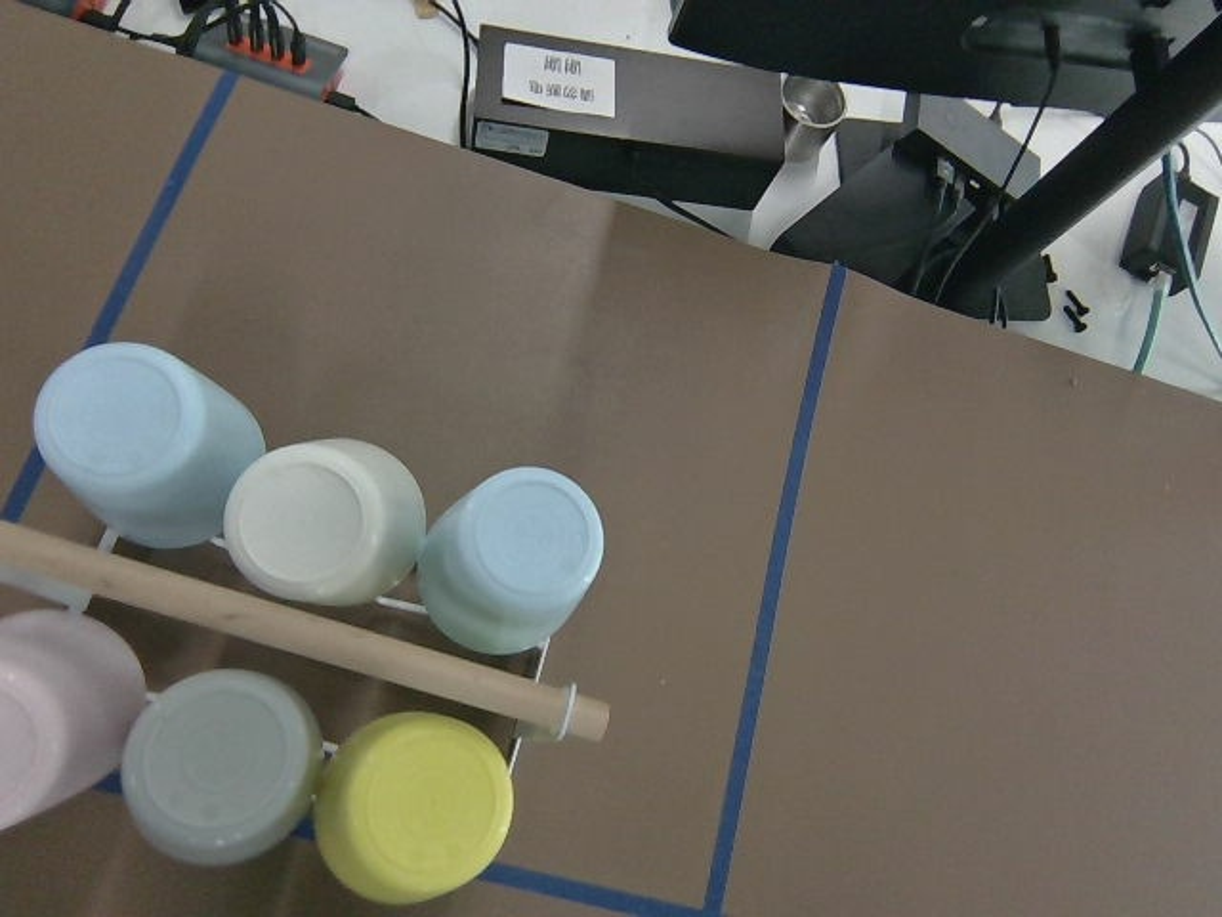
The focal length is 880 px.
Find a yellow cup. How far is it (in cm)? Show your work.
Location: (413, 810)
Endpoints: (316, 809), (510, 809)
Size in the image = 510 - 316 = 194 px
True size ~ 6.5 cm
Depth = focal length * true size / size in the image = 880 * 6.5 / 194 = 29.5 cm
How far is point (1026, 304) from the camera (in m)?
0.721
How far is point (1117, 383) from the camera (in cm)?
60.6
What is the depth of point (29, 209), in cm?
48.8
